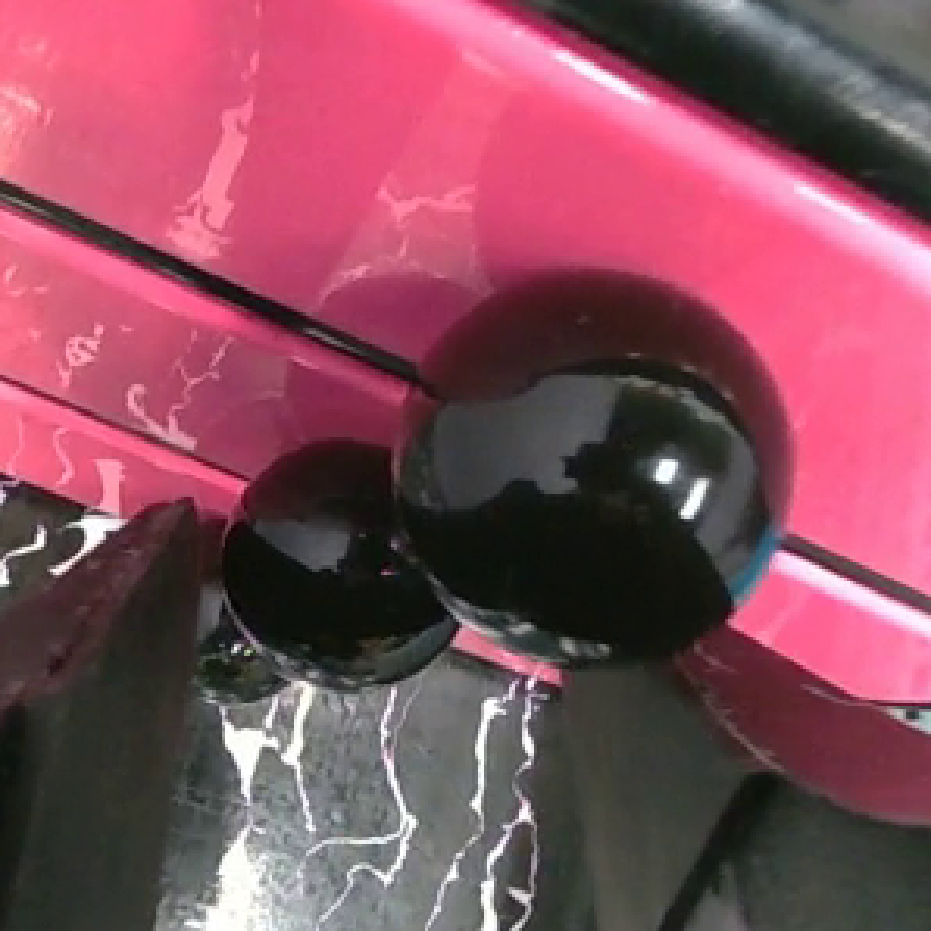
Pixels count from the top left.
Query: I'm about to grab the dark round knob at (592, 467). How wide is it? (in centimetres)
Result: Maybe 2.9 centimetres.
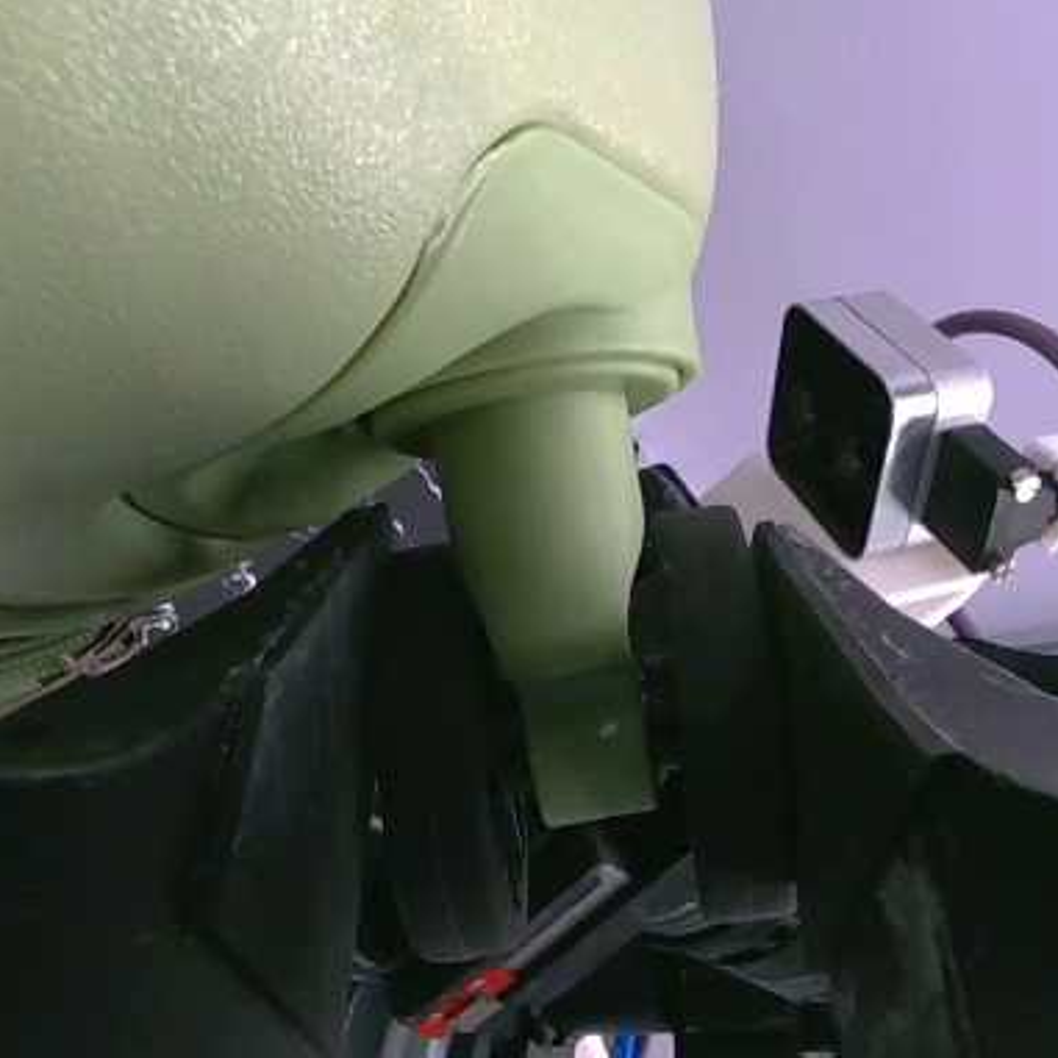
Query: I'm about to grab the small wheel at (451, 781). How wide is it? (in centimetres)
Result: Maybe 1.6 centimetres.
